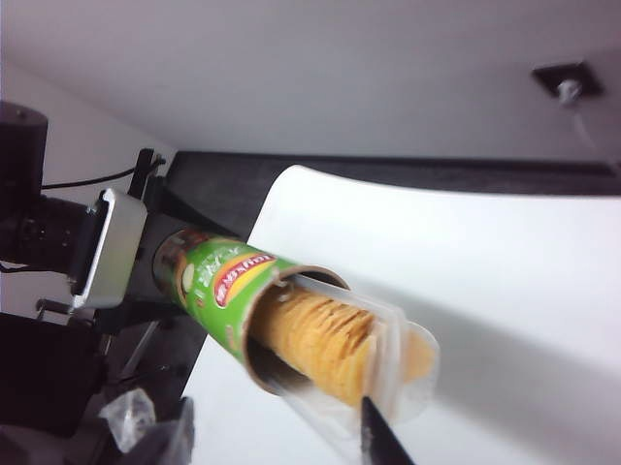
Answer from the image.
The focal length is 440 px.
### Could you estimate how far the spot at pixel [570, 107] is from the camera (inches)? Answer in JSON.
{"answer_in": 30.8}

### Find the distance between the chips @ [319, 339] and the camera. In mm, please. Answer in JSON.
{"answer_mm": 202}

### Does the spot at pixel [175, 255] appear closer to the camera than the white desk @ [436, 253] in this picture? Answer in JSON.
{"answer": true}

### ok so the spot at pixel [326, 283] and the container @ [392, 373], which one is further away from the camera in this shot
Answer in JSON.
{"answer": "spot at pixel [326, 283]"}

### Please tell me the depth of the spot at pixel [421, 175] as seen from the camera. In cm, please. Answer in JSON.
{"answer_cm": 139.1}

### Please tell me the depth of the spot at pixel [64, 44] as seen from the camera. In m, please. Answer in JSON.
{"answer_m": 1.730}

